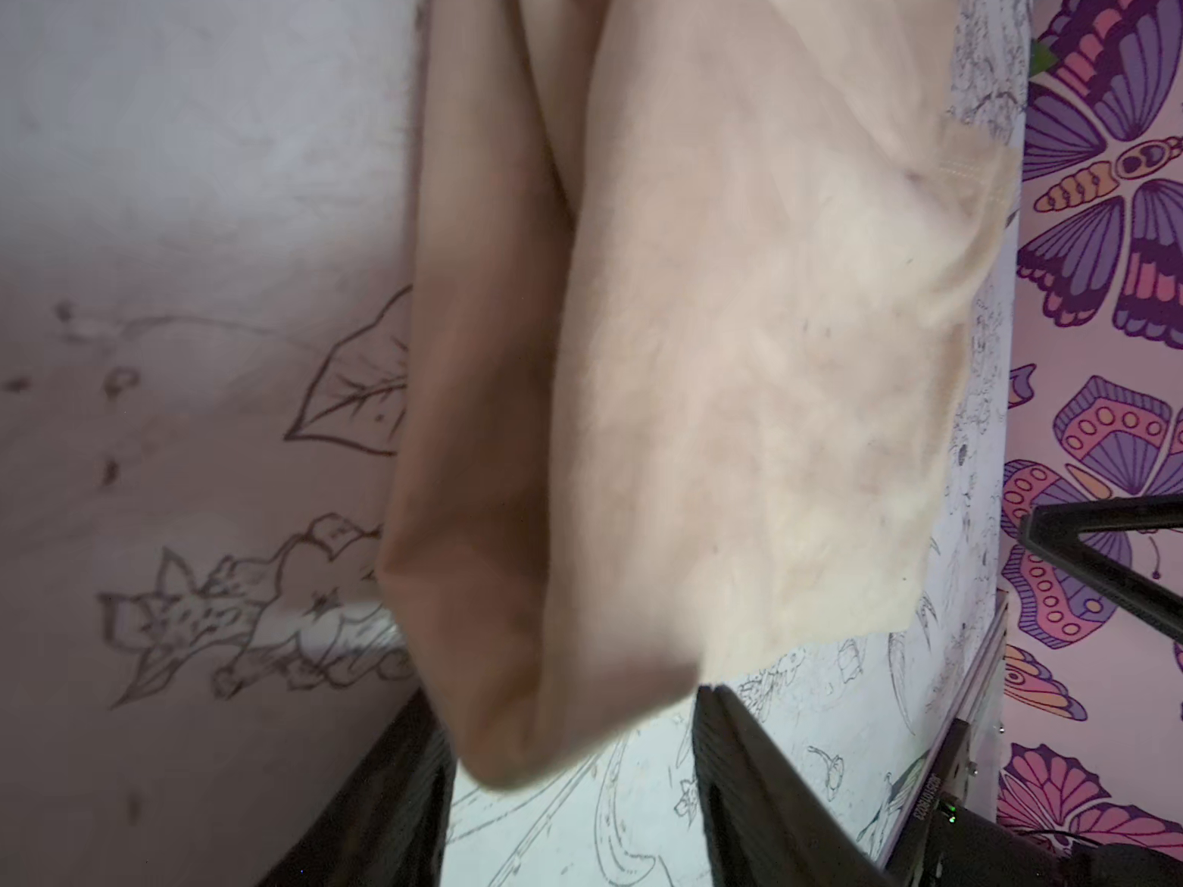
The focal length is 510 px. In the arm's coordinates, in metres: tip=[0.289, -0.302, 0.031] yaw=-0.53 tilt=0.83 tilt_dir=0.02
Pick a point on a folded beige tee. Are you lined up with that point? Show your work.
Folded beige tee: pixel (700, 332)
Going straight down, the gripper lands at: (521, 672)
Offset right in the image ≈ 0.010 m
Offset up in the image ≈ 0.065 m
Image right, in the arm's axes = (cos(yaw), sin(yaw)) = (cos(-0.53), sin(-0.53)) = (0.863, -0.506)
Image up, in the arm's axes = (-sin(yaw), cos(yaw)) = (0.506, 0.863)
Move = offset right × image right + offset up × image up = 0.010 × (0.863, -0.506) + 0.065 × (0.506, 0.863) = (0.042, 0.051) m
Target = tip + move = (0.289, -0.302) + (0.042, 0.051) = (0.331, -0.251) m
Distance to move = √(0.042² + 0.051²) = 0.066 m
Lined up (within 0.02 m)? 0.066 ≥ 0.02, so no
